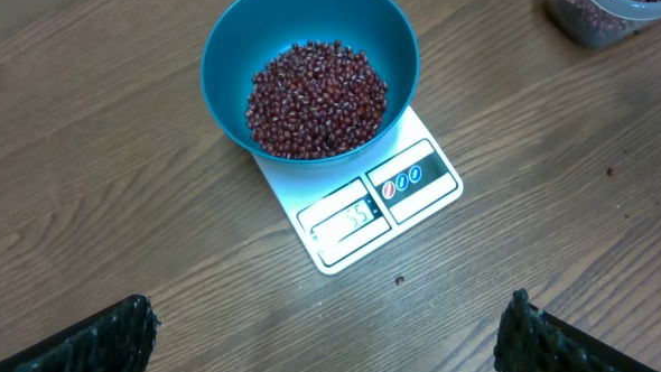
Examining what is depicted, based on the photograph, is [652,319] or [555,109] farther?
[555,109]

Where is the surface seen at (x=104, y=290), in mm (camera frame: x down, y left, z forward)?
(98, 210, 336)

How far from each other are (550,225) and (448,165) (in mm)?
108

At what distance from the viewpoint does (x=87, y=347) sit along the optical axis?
0.233 ft

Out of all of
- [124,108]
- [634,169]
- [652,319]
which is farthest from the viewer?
[124,108]

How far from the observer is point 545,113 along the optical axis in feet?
1.187

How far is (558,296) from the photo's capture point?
1.023ft

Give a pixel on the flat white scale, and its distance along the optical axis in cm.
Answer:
[381,211], 32.6 cm

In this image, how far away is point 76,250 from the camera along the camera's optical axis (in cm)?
34.9

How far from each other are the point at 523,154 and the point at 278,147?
0.235m

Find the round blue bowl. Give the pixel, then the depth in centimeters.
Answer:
[227,55], 30.5 centimeters

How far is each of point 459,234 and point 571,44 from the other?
24.5 cm

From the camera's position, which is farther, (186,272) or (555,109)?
(555,109)

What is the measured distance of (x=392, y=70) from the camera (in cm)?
32.0

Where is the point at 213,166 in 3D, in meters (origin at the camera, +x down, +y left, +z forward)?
(-0.020, 0.118, 0.367)

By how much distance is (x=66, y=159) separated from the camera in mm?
380

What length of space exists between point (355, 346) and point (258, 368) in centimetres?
8.5

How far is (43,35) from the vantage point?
0.431 metres

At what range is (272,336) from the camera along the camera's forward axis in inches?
12.43
